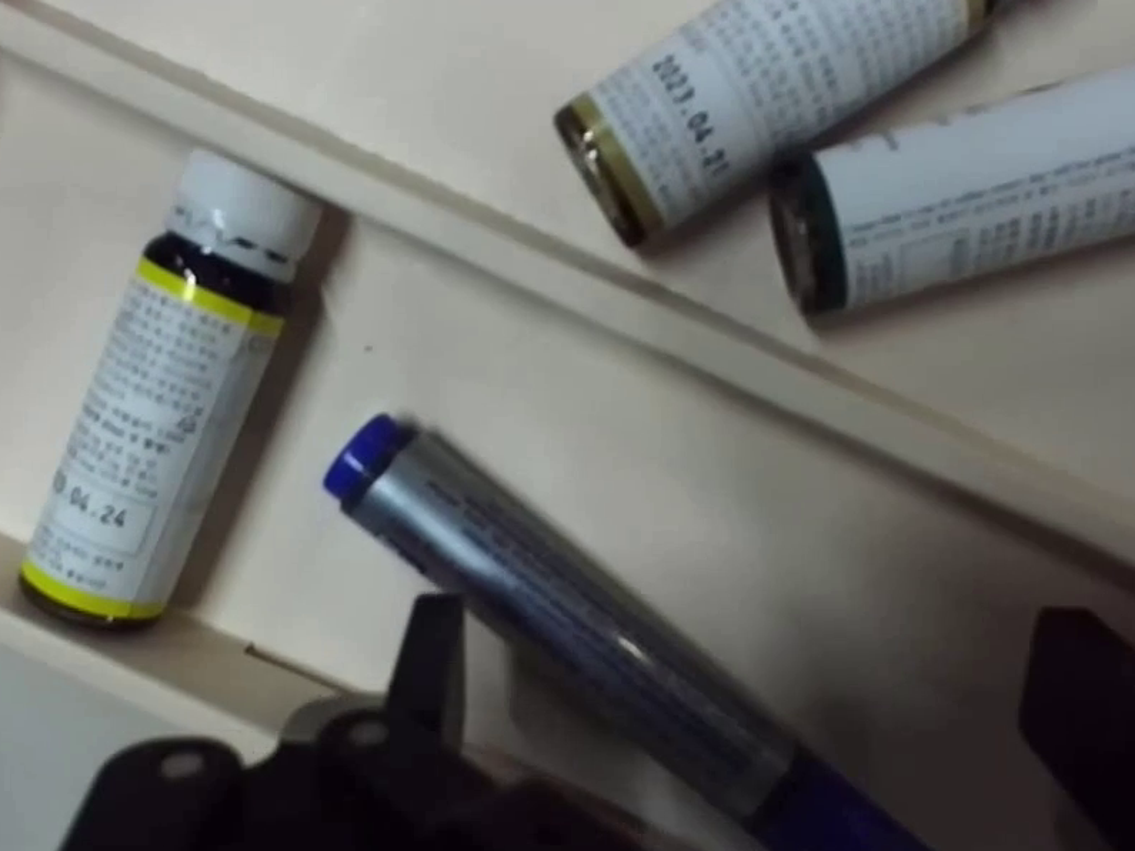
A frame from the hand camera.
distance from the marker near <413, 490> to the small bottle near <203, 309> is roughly 42 mm
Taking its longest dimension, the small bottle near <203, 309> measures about 76 mm.
